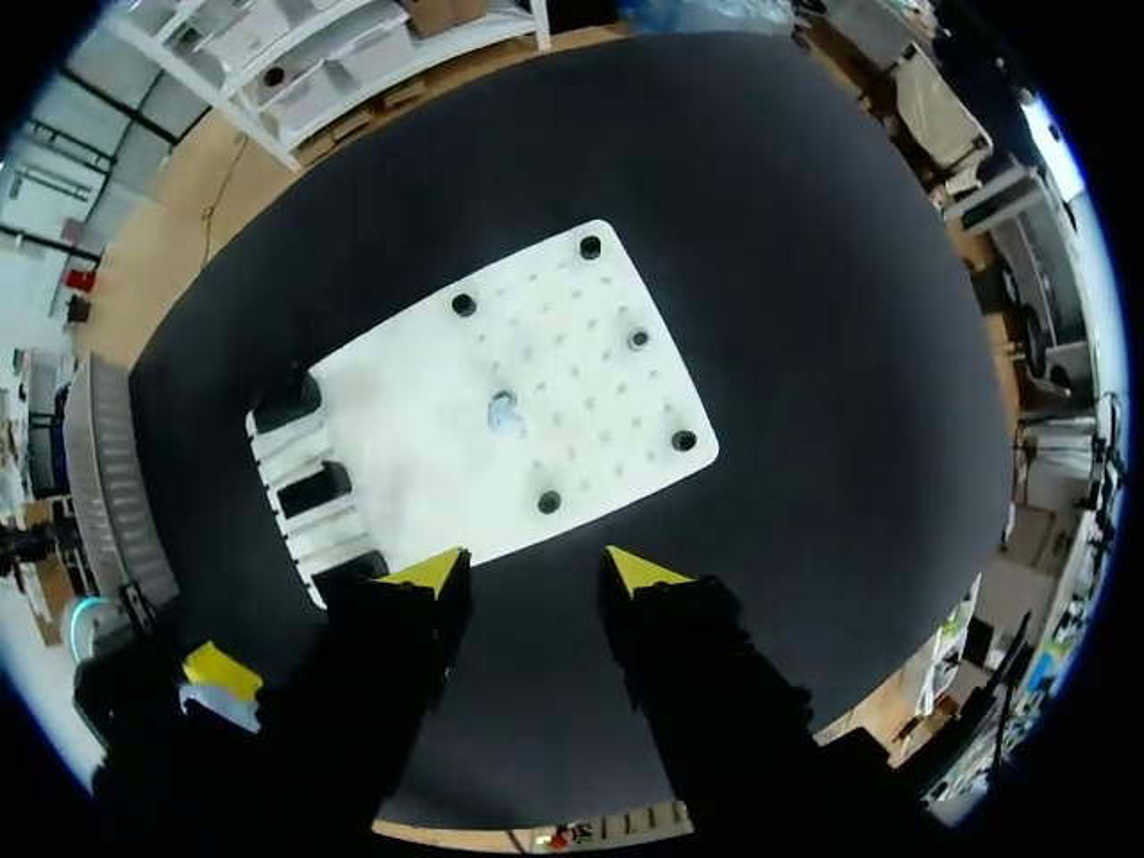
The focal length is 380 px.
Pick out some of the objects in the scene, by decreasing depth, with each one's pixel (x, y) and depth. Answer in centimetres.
- cardboard box: [313, 151], 102.7 cm
- cardboard box: [353, 122], 99.7 cm
- white plastic board: [544, 392], 20.8 cm

